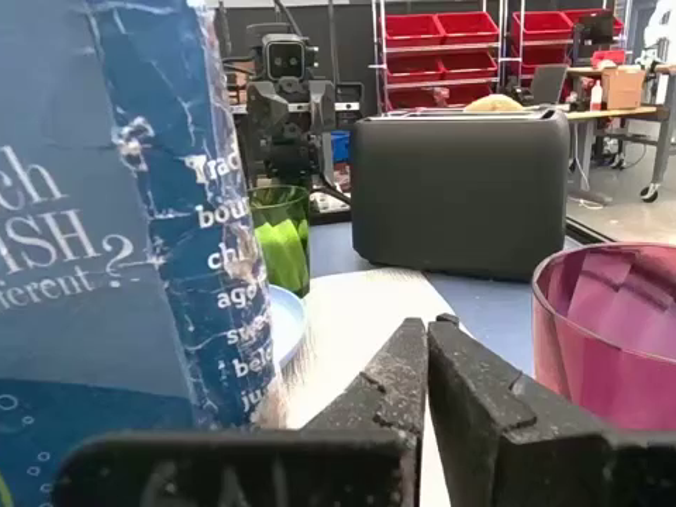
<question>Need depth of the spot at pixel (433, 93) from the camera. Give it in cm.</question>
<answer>332.0cm</answer>
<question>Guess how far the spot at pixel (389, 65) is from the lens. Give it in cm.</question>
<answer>332.6cm</answer>
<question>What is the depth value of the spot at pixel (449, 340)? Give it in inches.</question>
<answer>3.5in</answer>
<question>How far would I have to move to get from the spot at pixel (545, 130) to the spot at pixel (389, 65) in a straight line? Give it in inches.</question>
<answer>125.2in</answer>
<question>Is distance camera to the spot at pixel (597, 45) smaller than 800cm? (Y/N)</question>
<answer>Y</answer>
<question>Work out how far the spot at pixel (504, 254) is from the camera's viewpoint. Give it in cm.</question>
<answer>46.5cm</answer>
